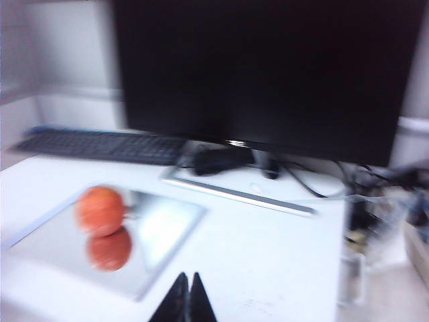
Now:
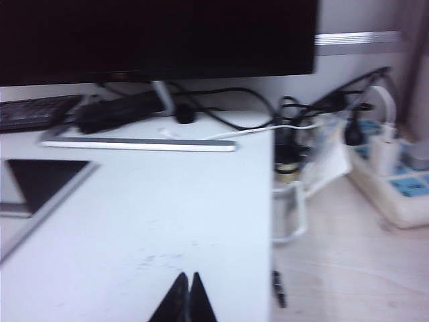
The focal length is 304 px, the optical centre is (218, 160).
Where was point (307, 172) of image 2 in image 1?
[372, 245]
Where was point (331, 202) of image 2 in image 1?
[389, 275]
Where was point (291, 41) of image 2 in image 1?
[374, 141]
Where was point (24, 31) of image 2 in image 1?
[165, 100]
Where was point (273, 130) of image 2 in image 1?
[346, 200]
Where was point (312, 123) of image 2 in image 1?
[383, 194]
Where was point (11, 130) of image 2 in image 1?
[139, 162]
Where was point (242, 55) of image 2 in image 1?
[330, 143]
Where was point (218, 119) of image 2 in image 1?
[298, 180]
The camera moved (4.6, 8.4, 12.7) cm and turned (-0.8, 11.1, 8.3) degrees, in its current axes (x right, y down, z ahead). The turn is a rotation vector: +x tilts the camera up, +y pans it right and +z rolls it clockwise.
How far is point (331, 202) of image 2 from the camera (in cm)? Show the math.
In image 1: (389, 275)
Lens distortion: small
With the camera's turn undone = (389, 275) rotated by (0.8, -11.1, -8.3) degrees = (331, 241)
Disparity in y = 241 - 202 = 39 px
Pixels from centre = 241 - 160 = 81 px
Depth = (focal length * move down - pixels from centre * move ahead) / disparity = (304 * 8.4 - 81 * 12.7) / 39 = (2553.6 - 1028.7) / 39 = 1524.9 / 39 = 39.1 cm
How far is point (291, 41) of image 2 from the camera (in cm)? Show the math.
In image 1: (374, 141)
Lens distortion: small
With the camera's turn undone = (374, 141) rotated by (0.8, -11.1, -8.3) degrees = (302, 122)
Disparity in y = 122 - 41 = 81 px
Pixels from centre = 122 - 160 = -38 px
Depth = (focal length * move down - pixels from centre * move ahead) / disparity = (304 * 8.4 - (-38) * 12.7) / 81 = (2553.6 - (-482.6)) / 81 = 3036.2 / 81 = 37.5 cm
